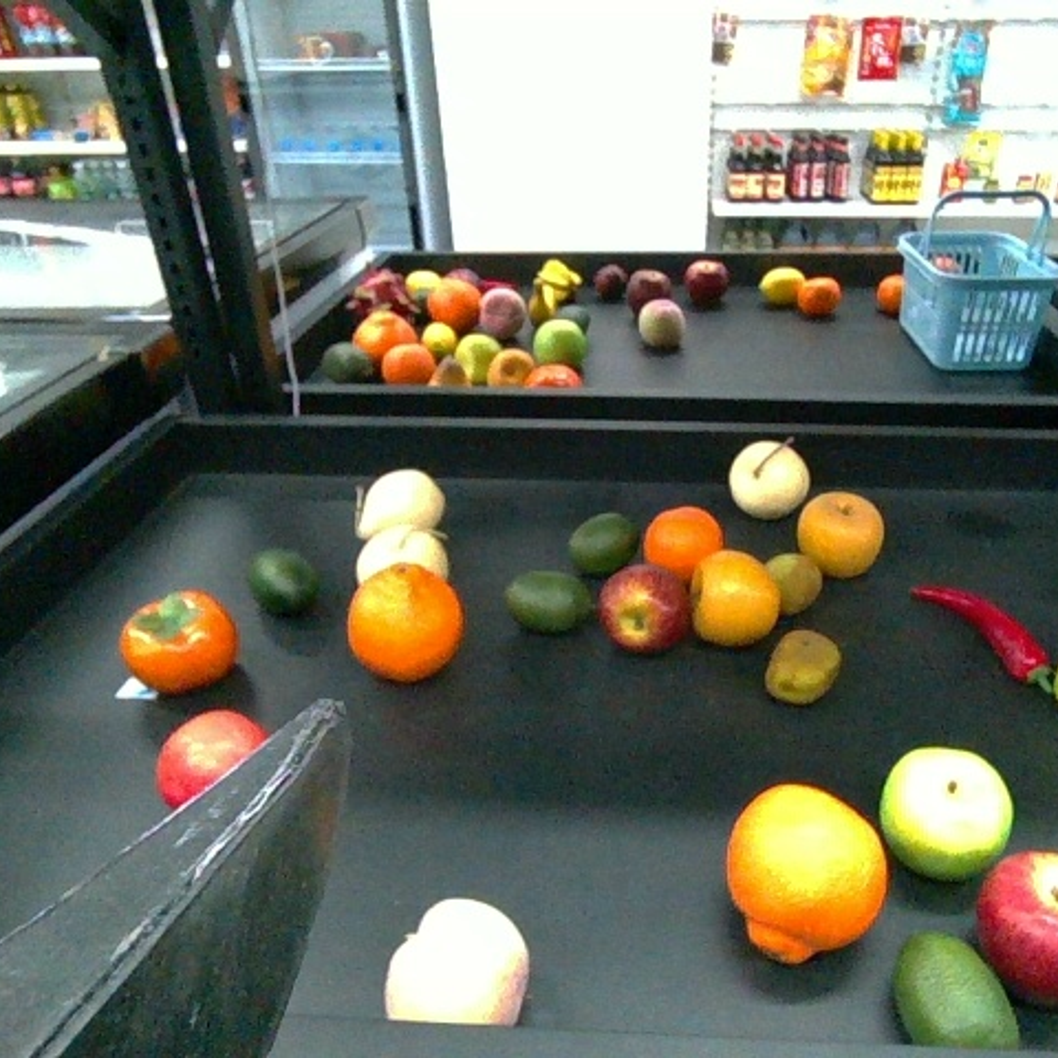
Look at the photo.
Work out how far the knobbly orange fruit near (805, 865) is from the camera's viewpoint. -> 50.3 centimeters
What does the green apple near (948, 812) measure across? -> 8.2 centimeters
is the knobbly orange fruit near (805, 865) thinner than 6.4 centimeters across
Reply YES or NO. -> NO
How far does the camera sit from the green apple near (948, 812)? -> 56.3 centimeters
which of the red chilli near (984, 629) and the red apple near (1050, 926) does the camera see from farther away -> The red chilli
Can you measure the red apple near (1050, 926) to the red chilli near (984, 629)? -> 34.9 centimeters
